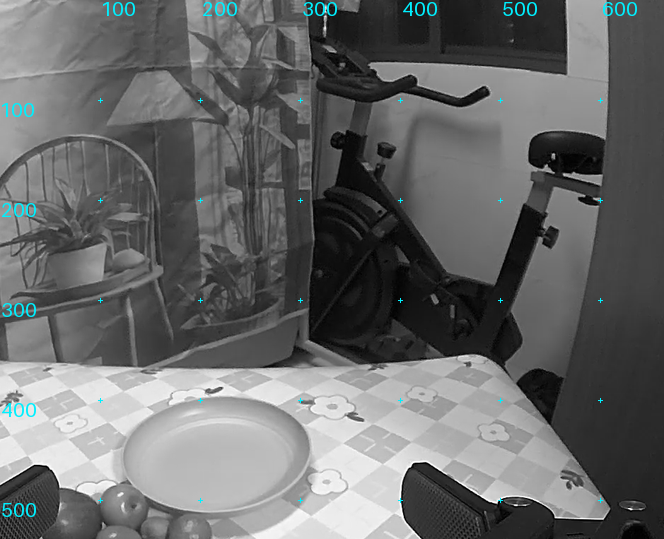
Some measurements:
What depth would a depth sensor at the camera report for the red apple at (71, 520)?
361 millimetres

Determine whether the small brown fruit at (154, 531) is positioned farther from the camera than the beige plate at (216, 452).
nope

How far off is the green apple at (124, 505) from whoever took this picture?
400 millimetres

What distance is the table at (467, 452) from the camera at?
554 millimetres

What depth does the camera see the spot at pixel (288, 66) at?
1378 millimetres

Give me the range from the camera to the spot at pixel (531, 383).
1509 millimetres

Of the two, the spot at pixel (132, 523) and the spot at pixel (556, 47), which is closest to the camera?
the spot at pixel (132, 523)

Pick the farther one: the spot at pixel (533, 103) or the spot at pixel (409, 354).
the spot at pixel (409, 354)

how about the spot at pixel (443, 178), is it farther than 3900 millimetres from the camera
nope

